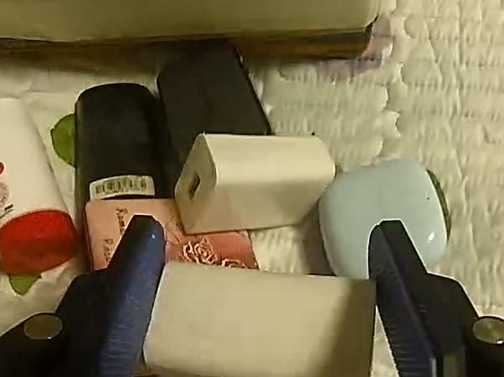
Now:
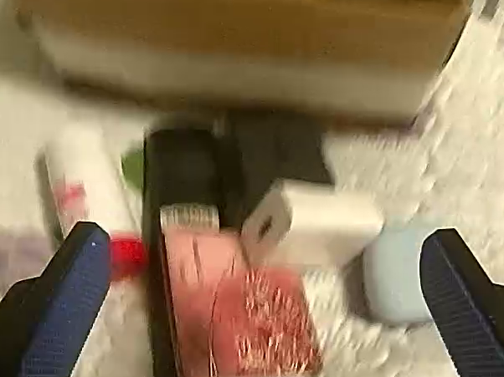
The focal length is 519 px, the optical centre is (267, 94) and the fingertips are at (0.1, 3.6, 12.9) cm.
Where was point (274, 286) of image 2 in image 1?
[217, 255]
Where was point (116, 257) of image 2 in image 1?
[47, 239]
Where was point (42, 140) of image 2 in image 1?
out of view
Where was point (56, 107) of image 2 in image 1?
out of view
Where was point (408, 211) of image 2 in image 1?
[371, 152]
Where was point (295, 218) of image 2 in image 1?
[221, 174]
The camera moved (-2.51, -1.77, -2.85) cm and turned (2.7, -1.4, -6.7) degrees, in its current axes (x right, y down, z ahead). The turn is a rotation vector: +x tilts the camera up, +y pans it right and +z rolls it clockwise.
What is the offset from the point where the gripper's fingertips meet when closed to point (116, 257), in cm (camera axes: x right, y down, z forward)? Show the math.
Same point in image 1: (47, 239)
Lens distortion: too large to triangulate
Estimated depth ≈ 21.0 cm
Right of the camera ≈ -6.5 cm
Down from the camera ≈ 7.1 cm
Offset = (right, down, depth) - fingertips = (-6.5, 7.1, 21.0) - (0.1, 3.6, 12.9) = (-6.6, 3.5, 8.1) cm
Is that point where the fingertips would close? no
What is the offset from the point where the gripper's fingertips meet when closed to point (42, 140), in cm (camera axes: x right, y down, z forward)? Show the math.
Same point in image 1: out of view, so can't triangulate
Estimated depth ≈ 26.9 cm
Right of the camera ≈ -12.6 cm
Down from the camera ≈ 2.5 cm
Offset = (right, down, depth) - fingertips = (-12.6, 2.5, 26.9) - (0.1, 3.6, 12.9) = (-12.7, -1.1, 14.0) cm
Is that point where the fingertips would close? no
